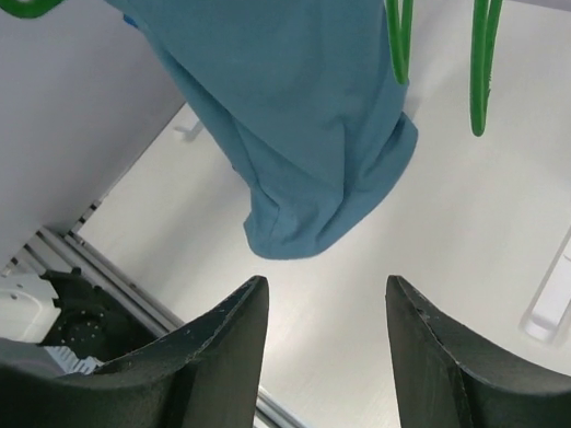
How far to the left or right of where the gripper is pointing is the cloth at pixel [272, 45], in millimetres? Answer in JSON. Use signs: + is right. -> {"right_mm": -61}
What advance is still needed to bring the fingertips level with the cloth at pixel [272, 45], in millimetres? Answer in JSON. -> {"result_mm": 342}
